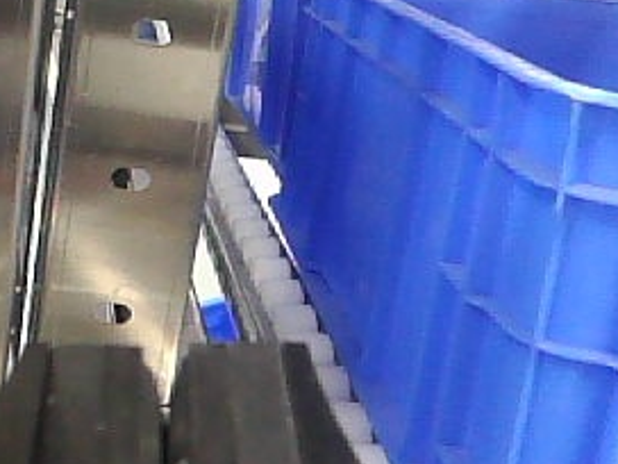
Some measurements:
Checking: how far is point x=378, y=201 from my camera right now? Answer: 51.1 cm
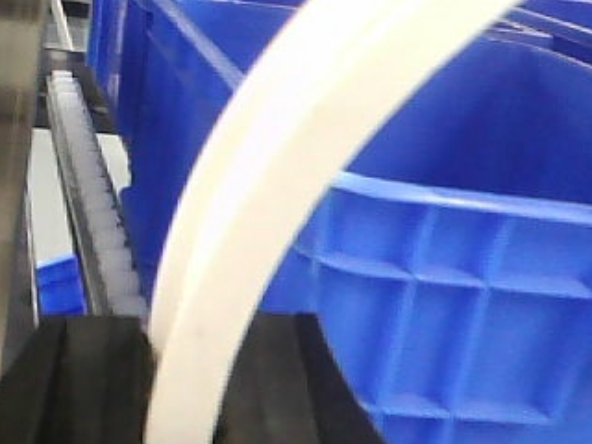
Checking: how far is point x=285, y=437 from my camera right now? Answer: 8.9 cm
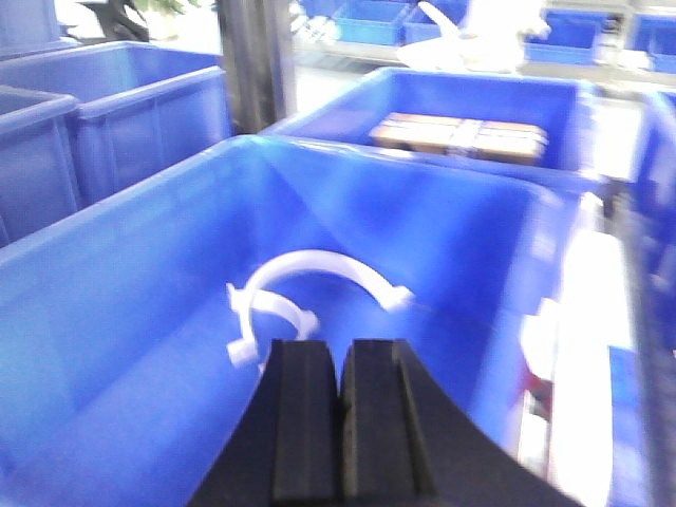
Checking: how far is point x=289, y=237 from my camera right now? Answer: 61.2 cm
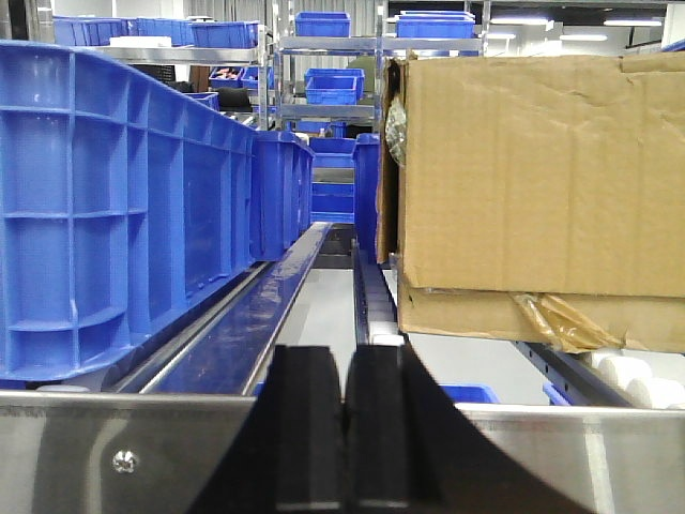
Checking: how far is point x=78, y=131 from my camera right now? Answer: 25.6 cm
